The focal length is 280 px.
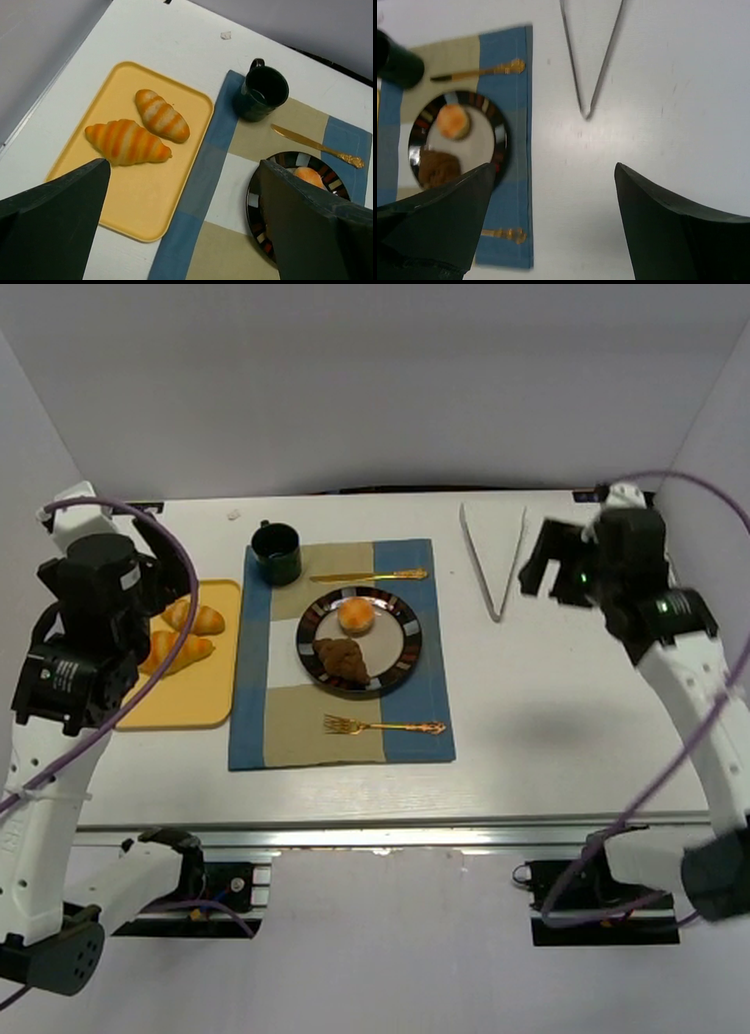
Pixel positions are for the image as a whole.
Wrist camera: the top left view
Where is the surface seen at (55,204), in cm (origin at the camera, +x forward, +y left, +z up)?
(9.7, 4.6, -2.2)

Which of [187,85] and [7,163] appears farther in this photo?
[187,85]

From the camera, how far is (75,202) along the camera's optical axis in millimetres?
112

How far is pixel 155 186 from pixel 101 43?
32.3 cm

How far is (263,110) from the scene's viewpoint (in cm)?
52.6

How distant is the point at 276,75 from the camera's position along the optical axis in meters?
0.534

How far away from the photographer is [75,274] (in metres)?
0.113

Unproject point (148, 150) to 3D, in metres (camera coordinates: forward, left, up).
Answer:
(0.486, 0.066, -0.019)

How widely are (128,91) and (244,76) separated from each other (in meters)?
0.255

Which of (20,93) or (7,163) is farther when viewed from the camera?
(20,93)

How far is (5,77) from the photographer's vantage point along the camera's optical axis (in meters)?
0.451

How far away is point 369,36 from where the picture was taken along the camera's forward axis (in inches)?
23.46

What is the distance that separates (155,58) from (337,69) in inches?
18.41

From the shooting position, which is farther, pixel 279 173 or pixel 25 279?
pixel 279 173

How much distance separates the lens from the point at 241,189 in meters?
0.526

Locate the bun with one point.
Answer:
(310, 176)

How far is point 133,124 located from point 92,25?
0.935 ft

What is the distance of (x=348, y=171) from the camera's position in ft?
1.917
